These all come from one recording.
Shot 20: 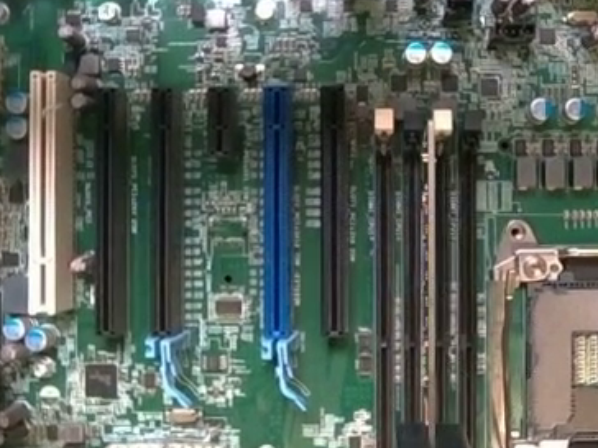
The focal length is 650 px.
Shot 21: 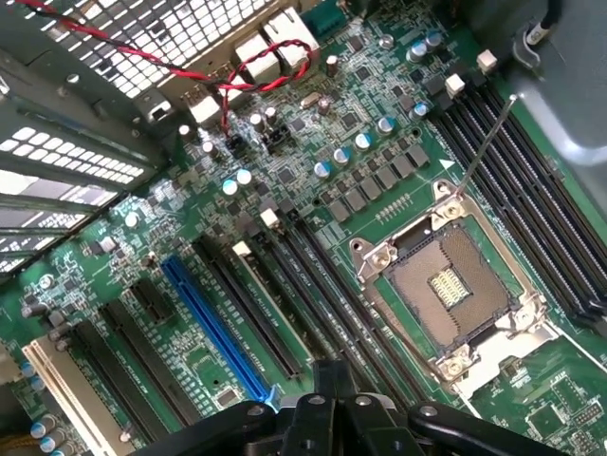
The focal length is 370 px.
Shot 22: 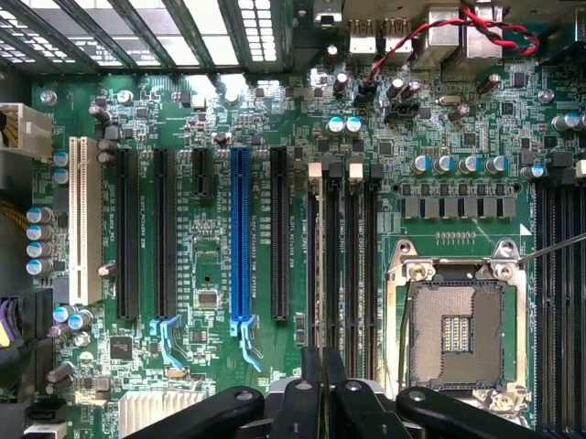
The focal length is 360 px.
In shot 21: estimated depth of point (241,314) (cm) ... 19.3
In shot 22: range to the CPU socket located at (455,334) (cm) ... 19.3
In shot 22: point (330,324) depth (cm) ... 19.3
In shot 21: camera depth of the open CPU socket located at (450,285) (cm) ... 20.3
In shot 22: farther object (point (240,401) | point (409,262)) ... point (409,262)
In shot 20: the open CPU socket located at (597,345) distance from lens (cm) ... 22.8
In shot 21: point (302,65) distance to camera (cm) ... 18.3
